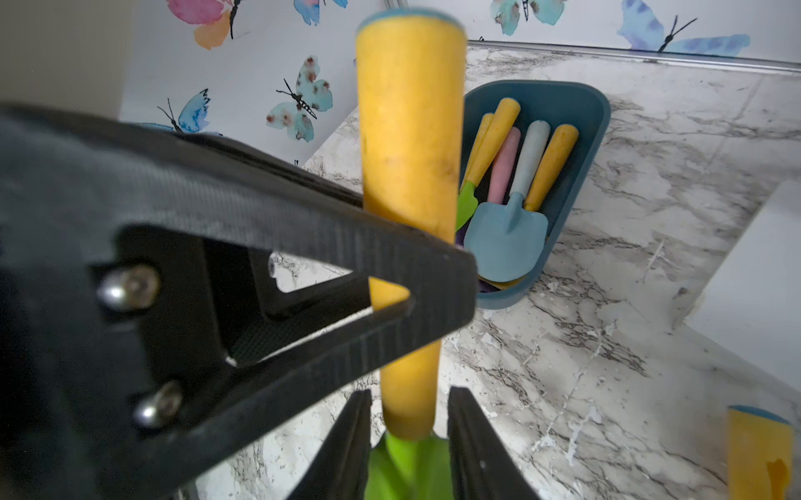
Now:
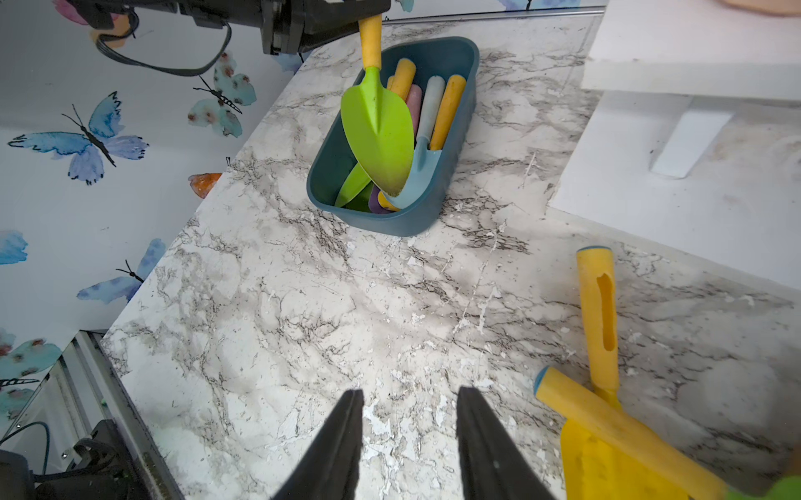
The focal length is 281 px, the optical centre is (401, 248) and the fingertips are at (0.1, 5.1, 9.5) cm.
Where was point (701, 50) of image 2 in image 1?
out of view
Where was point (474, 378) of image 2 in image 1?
out of view
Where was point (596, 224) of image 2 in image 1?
[755, 368]
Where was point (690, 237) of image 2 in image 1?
out of view
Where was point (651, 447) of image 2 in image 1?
out of view
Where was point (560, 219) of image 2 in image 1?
[695, 342]
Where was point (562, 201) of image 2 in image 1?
[706, 324]
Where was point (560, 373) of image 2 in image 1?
out of view
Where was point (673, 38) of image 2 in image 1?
out of view
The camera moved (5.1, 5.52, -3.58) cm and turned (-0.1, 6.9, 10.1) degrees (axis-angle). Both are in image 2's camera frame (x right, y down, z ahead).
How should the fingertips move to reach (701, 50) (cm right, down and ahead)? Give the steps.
In image 1: out of view, so can't triangulate
Depth ≈ 12.3 cm
Right of the camera ≈ 13.2 cm
Down from the camera ≈ -8.1 cm
Offset = (right, down, depth) - fingertips = (13.2, -8.1, 12.3) - (0.1, 5.1, 9.5) = (13.1, -13.2, 2.8) cm
Between the fingers? no
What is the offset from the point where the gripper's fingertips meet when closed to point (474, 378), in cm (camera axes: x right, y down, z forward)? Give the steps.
In image 1: out of view, so can't triangulate
Depth ≈ 25.0 cm
Right of the camera ≈ 6.5 cm
Down from the camera ≈ 10.8 cm
Offset = (right, down, depth) - fingertips = (6.5, 10.8, 25.0) - (0.1, 5.1, 9.5) = (6.4, 5.7, 15.5) cm
Between the fingers? no
